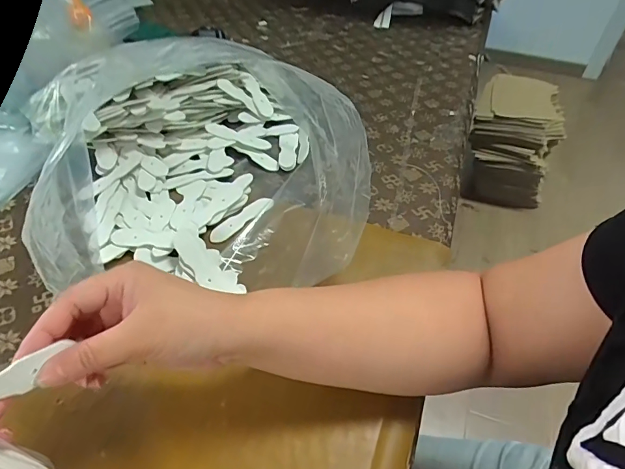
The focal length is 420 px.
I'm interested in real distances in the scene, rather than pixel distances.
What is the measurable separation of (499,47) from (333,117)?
60.45 inches

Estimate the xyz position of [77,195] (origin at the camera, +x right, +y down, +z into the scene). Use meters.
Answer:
(-0.262, -0.044, 0.471)

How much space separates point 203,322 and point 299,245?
20.2cm

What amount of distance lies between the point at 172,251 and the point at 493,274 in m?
0.298

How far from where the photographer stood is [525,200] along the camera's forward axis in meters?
1.513

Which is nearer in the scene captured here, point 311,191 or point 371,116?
point 311,191

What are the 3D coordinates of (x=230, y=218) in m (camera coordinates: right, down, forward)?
(-0.091, -0.018, 0.468)

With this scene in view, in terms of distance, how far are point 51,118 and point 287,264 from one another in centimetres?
34.4

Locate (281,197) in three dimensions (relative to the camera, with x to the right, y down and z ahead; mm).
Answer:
(-36, -44, 499)

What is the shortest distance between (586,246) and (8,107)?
2.281 feet

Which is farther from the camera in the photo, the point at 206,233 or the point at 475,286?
the point at 206,233

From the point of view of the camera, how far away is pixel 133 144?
0.533 meters

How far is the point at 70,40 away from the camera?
1.903ft

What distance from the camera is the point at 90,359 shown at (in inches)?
9.45

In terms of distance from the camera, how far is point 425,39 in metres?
0.776

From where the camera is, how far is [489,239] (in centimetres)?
162.2

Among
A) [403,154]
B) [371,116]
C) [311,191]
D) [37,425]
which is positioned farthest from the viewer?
[371,116]

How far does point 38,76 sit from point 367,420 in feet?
2.052

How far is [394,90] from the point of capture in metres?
0.670

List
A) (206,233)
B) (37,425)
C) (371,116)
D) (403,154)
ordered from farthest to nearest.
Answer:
1. (371,116)
2. (403,154)
3. (206,233)
4. (37,425)

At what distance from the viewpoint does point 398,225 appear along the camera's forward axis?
0.484 meters

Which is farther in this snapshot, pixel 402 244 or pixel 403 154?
pixel 403 154

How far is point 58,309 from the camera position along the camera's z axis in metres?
0.248
